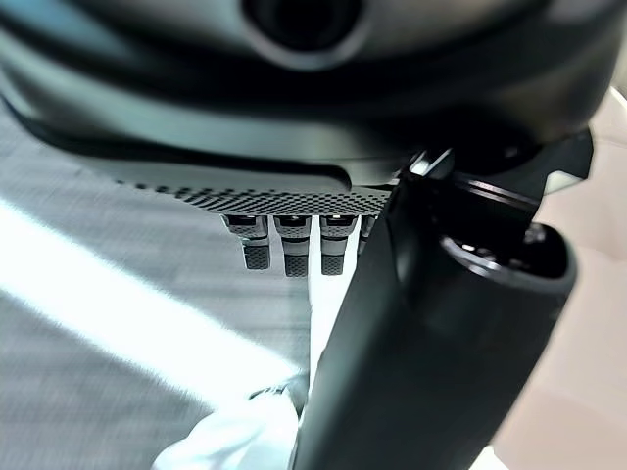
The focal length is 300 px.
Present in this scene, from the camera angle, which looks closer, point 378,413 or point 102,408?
point 378,413

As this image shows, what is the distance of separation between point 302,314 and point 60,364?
17.07 inches

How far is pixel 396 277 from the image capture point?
0.06 m

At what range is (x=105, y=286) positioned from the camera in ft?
1.88

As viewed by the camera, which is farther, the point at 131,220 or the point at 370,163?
the point at 131,220

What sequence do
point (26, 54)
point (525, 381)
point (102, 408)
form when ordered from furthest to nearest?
point (102, 408), point (525, 381), point (26, 54)

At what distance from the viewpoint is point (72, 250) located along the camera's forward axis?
0.58m

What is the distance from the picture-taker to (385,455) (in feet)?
0.25

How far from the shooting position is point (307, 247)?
15.5 cm

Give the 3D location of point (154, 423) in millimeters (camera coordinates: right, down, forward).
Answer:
(-305, 312, 523)

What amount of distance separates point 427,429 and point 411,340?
0.03 meters

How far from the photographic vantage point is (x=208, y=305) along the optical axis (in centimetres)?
59.9

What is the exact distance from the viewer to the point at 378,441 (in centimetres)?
7.6

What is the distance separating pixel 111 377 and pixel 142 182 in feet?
2.04

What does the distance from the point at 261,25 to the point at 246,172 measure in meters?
0.03

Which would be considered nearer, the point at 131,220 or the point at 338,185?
the point at 338,185

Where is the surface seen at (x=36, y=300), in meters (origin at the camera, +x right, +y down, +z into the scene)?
(-0.533, 0.099, 0.541)

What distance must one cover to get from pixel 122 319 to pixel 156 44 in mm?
649

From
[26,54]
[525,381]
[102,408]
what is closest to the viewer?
[26,54]

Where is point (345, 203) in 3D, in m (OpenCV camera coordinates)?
(0.005, -0.013, 0.087)

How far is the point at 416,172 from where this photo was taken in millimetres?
61

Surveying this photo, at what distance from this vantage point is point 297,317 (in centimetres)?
62.4

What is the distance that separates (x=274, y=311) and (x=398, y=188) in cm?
59.0
